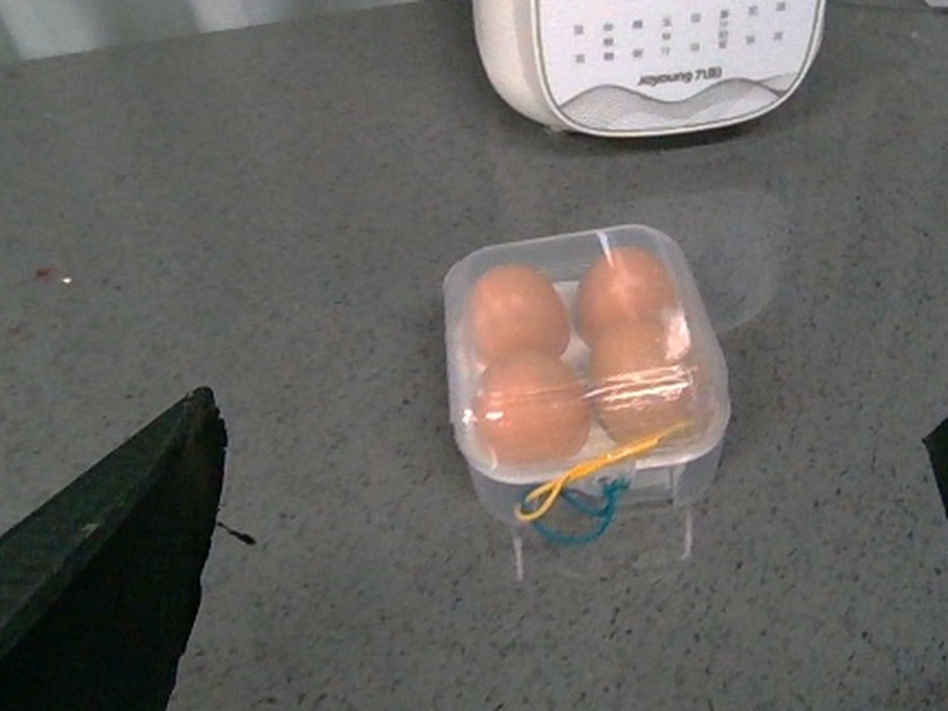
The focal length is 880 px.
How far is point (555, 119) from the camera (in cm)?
49.6
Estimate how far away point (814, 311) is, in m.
0.40
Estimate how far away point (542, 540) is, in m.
0.32
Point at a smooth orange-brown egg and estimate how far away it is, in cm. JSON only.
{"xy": [528, 410], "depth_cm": 29.6}
